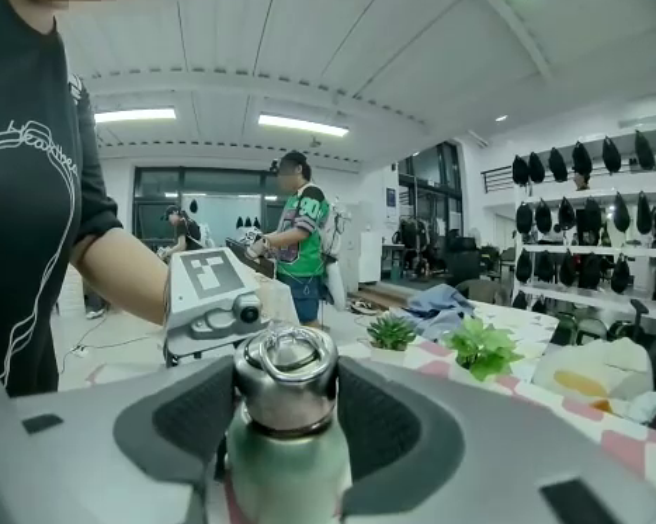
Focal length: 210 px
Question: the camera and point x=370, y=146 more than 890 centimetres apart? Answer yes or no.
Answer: no

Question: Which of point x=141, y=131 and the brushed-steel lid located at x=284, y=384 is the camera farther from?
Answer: point x=141, y=131

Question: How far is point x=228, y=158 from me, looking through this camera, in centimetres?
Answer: 338.4 centimetres

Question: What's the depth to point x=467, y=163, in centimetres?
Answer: 518.8 centimetres

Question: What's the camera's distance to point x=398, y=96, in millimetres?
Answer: 2226 millimetres

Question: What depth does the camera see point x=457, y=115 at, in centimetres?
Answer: 241.7 centimetres

